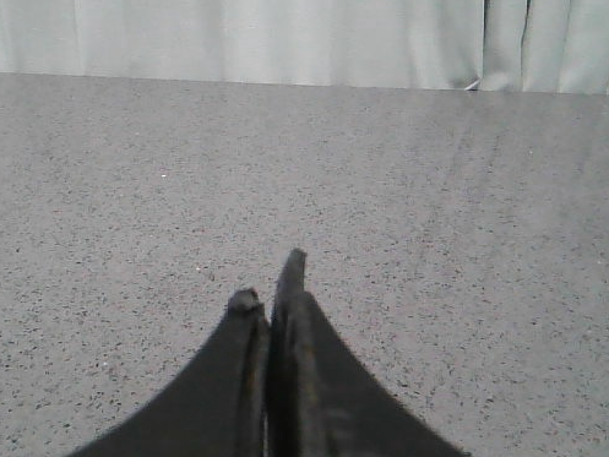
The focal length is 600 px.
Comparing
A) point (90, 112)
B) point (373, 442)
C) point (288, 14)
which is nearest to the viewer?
point (373, 442)

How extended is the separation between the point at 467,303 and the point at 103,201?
30.1 cm

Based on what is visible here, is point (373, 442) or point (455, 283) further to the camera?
point (455, 283)

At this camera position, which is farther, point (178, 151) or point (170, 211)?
point (178, 151)

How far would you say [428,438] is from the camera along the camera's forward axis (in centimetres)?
7.0

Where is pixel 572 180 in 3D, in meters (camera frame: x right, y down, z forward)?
(0.258, -0.047, 0.593)

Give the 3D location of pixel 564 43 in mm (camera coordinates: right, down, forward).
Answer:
(339, -242, 794)

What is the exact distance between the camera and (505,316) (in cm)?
40.9

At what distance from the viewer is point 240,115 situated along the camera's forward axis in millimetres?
685

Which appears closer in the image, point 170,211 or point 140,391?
point 140,391

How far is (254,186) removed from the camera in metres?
0.541

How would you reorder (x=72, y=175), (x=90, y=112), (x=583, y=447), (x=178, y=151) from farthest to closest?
1. (x=90, y=112)
2. (x=178, y=151)
3. (x=72, y=175)
4. (x=583, y=447)

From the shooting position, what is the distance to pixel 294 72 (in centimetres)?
78.9

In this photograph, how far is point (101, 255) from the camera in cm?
43.6

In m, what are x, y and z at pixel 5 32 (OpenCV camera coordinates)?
(-0.375, -0.245, 0.732)

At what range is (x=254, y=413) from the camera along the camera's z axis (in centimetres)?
8.2

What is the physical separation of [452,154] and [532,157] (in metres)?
0.083

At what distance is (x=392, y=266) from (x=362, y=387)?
0.372m

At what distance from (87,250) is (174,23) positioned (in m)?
0.404

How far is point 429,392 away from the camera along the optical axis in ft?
1.136

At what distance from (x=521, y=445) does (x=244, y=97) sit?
1.740 ft

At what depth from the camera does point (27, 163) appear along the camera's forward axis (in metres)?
0.549

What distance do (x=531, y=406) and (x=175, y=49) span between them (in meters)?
0.600
